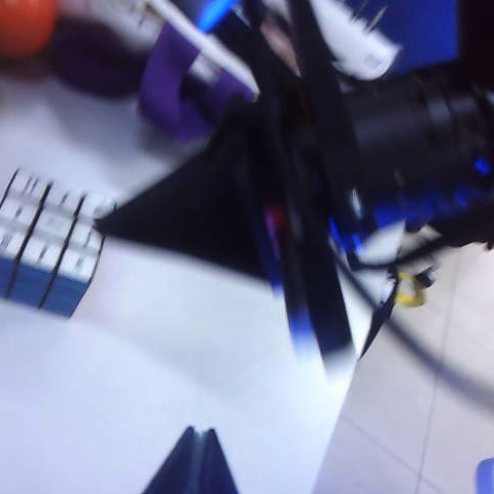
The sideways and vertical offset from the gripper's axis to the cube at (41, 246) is 10 centimeters to the left and 4 centimeters down.
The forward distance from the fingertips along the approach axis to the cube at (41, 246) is 15 centimeters.
